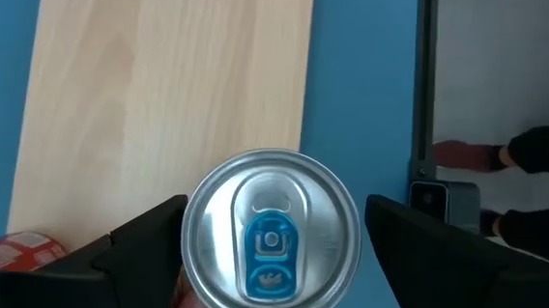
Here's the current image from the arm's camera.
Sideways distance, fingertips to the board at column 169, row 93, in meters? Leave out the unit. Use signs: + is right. -0.066
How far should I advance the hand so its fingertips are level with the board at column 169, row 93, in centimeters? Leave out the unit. 12.4
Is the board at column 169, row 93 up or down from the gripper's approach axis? up
